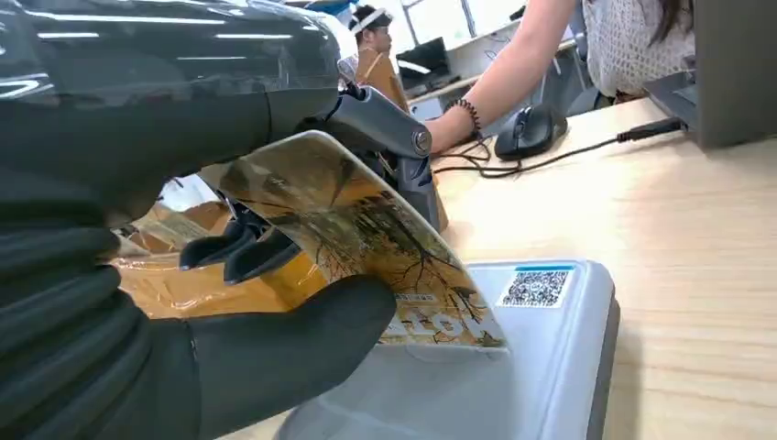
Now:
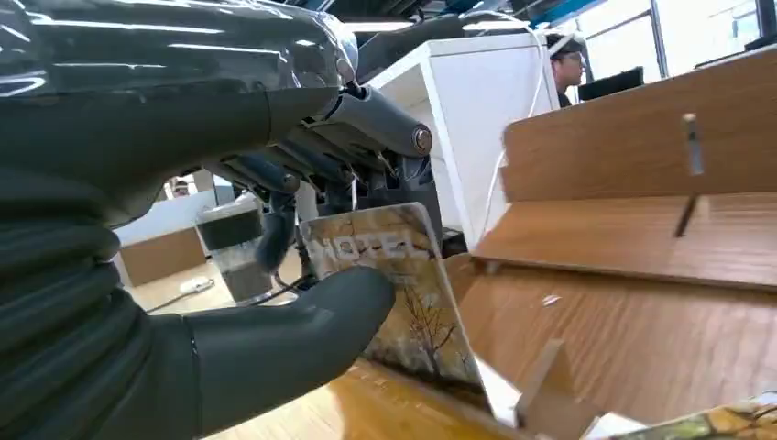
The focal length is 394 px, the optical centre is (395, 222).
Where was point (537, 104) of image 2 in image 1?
hidden
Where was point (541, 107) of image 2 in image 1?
hidden
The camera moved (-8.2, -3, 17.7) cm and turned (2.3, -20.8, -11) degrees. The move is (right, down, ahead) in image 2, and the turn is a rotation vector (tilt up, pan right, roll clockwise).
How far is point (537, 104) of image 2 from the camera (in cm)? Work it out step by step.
Match in image 1: hidden, so can't triangulate
Depth: about 48.8 cm
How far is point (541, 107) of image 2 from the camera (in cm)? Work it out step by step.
Match in image 1: hidden, so can't triangulate
Depth: about 49.3 cm
